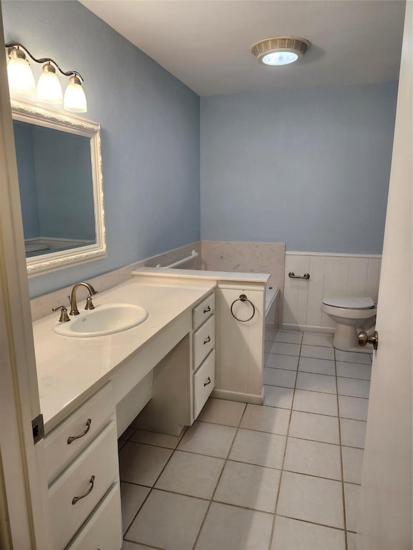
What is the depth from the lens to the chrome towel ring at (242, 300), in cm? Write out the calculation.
Edge pixels: (234, 300), (251, 320)
Real span across the view ≈ 16.0 cm
Apparent span = √((251 − 234)² + (320 − 300)²) = 26 px
Focal length ≈ 390 px
Depth = focal length × real span ÷ apparent span = 390 × 16.0 ÷ 26 = 240.0 cm
